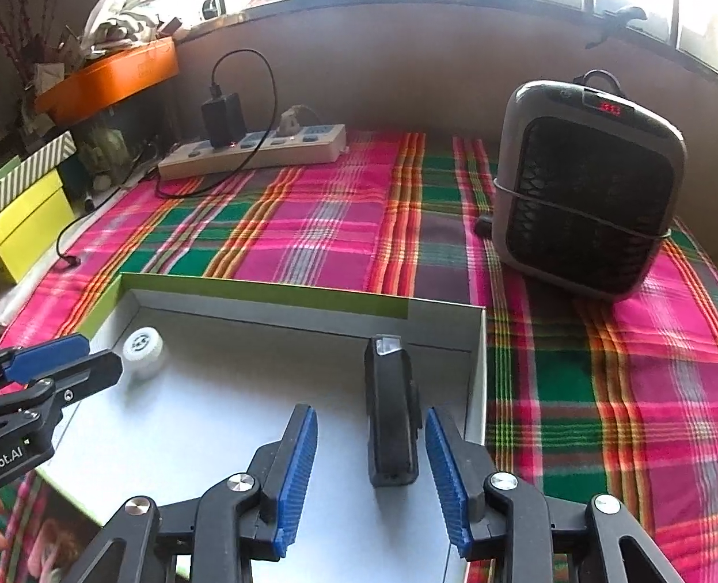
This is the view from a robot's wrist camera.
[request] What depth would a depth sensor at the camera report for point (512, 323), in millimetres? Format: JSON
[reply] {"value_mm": 202}
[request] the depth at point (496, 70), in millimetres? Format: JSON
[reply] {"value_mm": 388}
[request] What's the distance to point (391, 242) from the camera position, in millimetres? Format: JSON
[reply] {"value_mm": 268}
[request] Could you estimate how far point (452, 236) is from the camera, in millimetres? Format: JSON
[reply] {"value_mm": 268}
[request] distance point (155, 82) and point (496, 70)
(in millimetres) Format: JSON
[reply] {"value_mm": 511}
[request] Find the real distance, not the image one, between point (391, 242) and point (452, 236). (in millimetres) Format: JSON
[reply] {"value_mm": 48}
